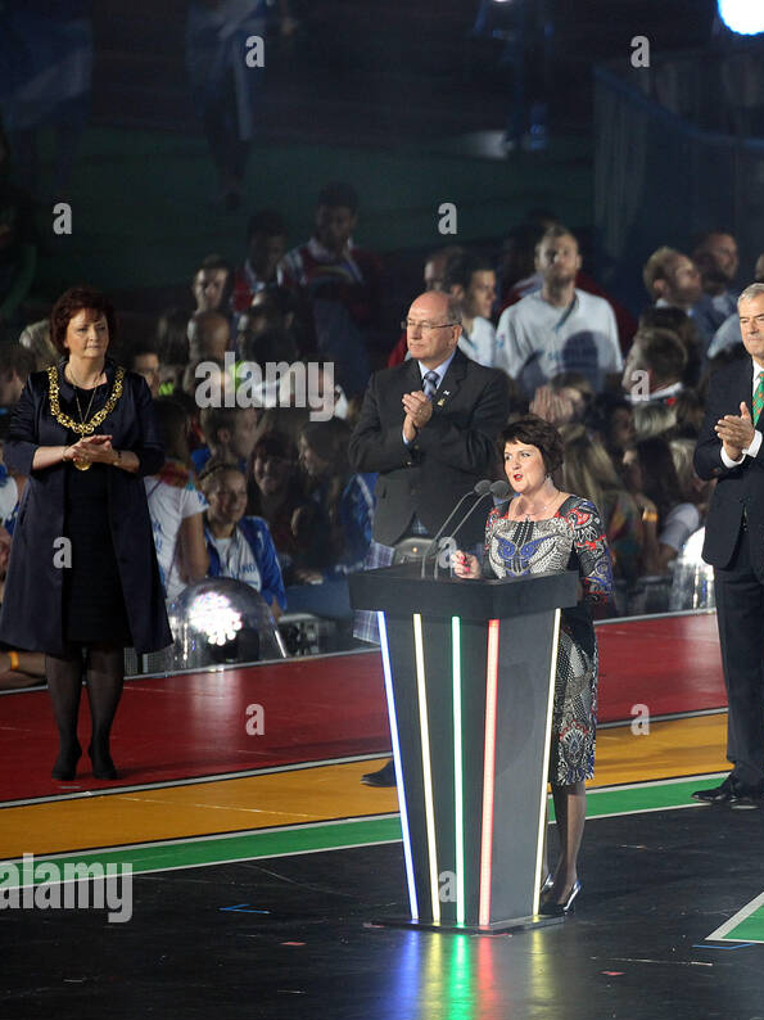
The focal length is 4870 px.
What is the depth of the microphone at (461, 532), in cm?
1448.0
